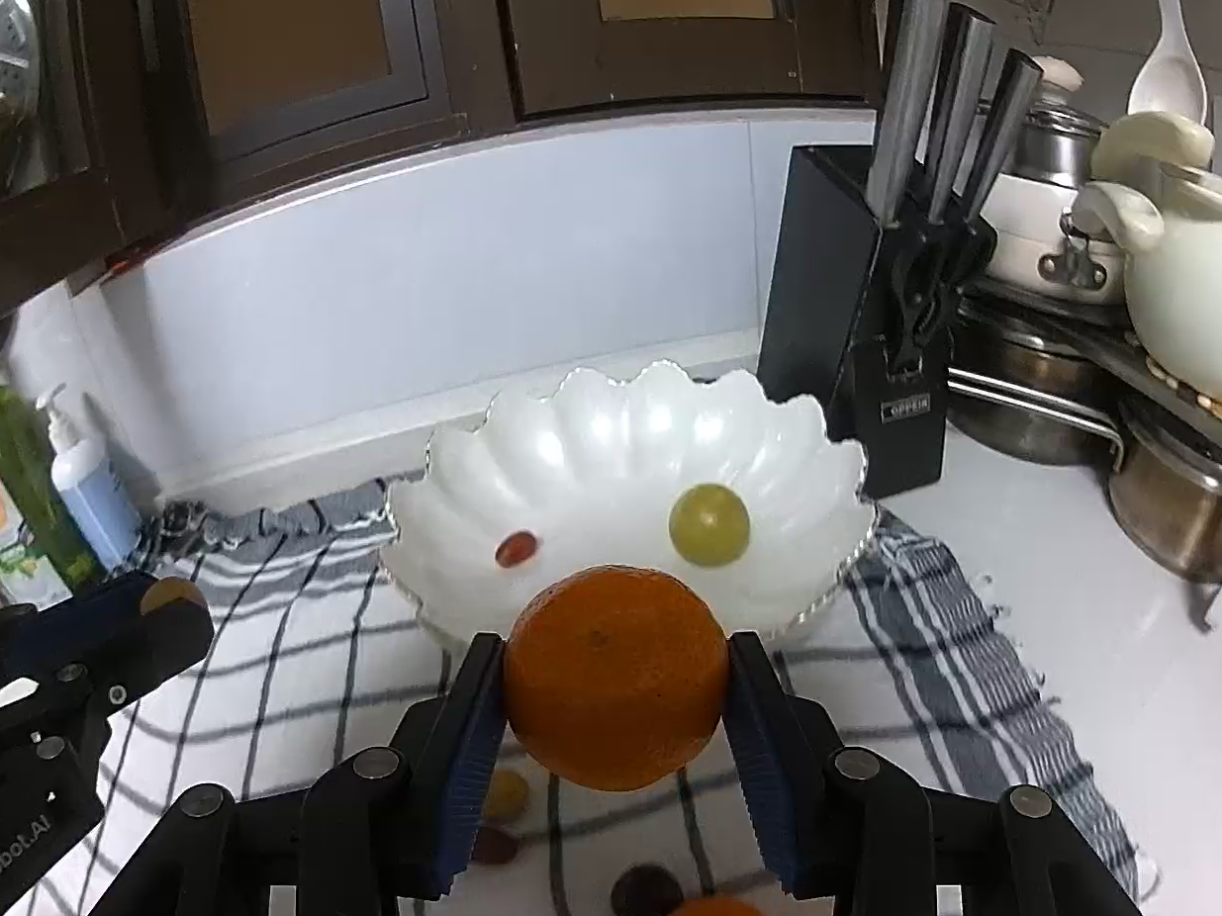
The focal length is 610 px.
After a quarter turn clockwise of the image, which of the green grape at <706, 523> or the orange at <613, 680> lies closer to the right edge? The green grape.
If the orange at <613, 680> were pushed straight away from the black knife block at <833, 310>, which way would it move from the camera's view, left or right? Left.
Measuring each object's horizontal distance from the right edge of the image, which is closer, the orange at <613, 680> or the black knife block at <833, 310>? The black knife block.
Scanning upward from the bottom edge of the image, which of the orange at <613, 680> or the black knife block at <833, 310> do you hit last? The black knife block.
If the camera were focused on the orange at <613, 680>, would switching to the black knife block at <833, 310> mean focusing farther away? Yes.
